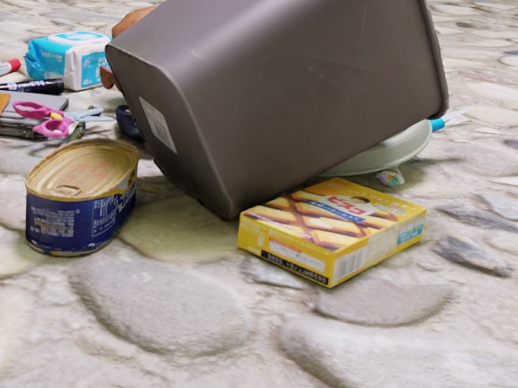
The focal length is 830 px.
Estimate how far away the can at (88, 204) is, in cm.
66.4
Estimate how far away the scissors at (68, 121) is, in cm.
87.6
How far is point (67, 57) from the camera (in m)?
1.089
